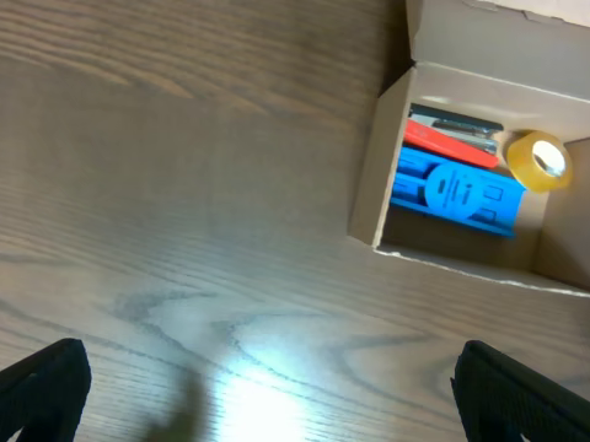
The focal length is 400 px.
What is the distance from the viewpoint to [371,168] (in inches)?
13.98

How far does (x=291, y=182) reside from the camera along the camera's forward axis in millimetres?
387

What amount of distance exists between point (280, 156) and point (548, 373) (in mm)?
347

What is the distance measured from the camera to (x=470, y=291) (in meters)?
0.41

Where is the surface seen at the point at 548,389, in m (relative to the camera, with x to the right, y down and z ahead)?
(0.043, 0.029, 0.071)

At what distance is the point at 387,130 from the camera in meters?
0.33

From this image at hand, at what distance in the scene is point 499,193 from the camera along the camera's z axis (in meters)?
0.39

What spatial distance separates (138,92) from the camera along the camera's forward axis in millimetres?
372

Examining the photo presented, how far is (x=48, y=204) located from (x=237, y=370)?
0.812 feet

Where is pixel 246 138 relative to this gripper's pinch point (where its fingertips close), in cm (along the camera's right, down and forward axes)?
(-4.0, -11.4, 28.7)

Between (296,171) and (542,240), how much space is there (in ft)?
0.81

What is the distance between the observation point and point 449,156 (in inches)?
14.89

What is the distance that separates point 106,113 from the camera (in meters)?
0.37

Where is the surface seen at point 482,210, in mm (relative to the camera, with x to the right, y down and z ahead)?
(176, -10, 389)

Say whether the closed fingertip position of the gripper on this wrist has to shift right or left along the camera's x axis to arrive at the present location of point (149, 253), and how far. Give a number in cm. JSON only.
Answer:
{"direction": "left", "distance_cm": 13.5}

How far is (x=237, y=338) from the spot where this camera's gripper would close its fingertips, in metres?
0.31

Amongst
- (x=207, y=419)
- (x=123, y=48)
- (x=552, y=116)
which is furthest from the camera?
(x=207, y=419)

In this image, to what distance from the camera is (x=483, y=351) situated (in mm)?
87

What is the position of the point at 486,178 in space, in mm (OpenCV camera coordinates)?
(174, -39, 377)

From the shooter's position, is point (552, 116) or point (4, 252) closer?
point (552, 116)

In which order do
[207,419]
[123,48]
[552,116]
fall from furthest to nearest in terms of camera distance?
[207,419]
[123,48]
[552,116]

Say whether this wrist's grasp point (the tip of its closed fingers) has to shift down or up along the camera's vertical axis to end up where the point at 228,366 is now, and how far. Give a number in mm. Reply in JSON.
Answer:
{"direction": "down", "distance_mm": 111}

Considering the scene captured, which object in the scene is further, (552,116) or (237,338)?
(237,338)

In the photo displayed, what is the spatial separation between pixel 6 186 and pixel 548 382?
0.44 meters

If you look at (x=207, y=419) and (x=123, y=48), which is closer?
(x=123, y=48)

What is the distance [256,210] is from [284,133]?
0.260 feet

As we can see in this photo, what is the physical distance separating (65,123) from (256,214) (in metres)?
0.20
